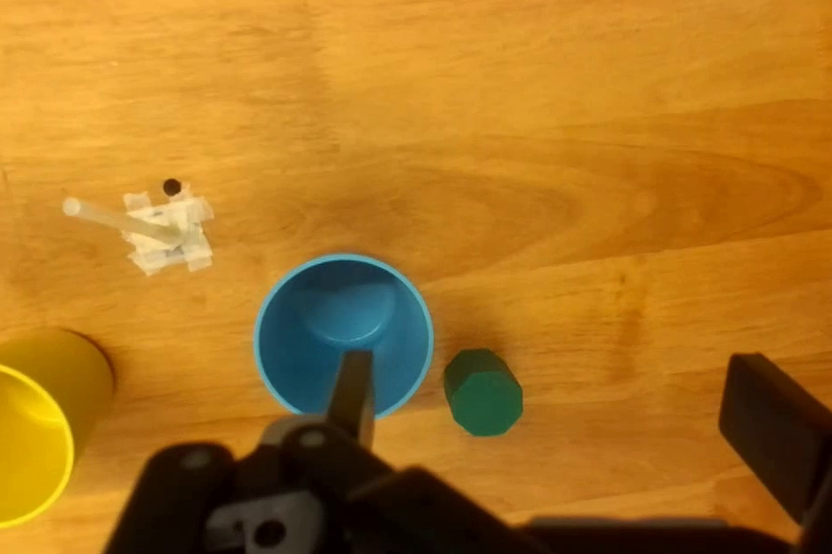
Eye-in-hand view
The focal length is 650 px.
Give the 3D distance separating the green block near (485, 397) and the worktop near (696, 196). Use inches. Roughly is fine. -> I'd say 7 inches.
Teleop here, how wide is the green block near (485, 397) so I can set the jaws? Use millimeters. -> 41 millimeters or so.
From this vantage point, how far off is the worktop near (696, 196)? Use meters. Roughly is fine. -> That's 0.37 meters.
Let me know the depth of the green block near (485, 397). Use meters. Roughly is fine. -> Maybe 0.34 meters.
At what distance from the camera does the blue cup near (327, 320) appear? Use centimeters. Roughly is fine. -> The depth is 36 centimeters.
